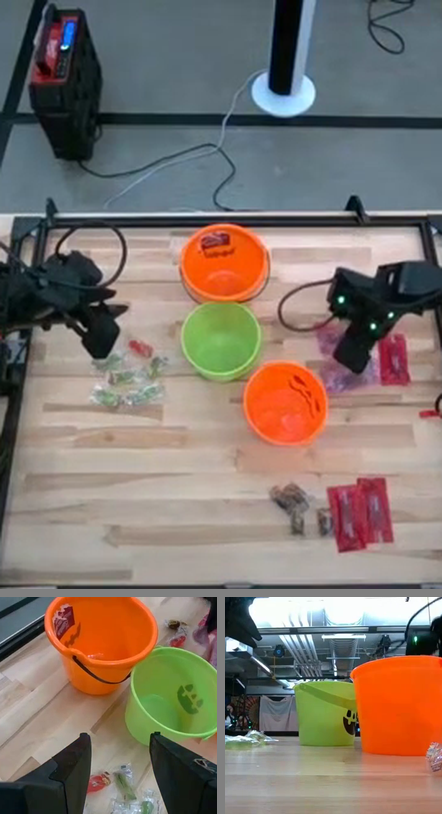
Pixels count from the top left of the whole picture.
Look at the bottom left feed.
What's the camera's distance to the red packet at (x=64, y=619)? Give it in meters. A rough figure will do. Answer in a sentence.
In this image, the depth of the red packet at (x=64, y=619) is roughly 0.33 m.
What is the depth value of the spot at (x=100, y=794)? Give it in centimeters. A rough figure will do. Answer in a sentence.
The spot at (x=100, y=794) has a depth from the camera of 30 cm.
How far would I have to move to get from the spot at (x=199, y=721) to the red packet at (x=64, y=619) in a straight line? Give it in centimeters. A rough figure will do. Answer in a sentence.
From the spot at (x=199, y=721) to the red packet at (x=64, y=619) it is 28 cm.
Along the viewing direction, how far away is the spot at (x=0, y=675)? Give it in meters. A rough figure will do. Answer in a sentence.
The camera sees the spot at (x=0, y=675) at a depth of 0.37 m.
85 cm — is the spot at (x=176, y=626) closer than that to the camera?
yes
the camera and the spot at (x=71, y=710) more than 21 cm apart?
yes
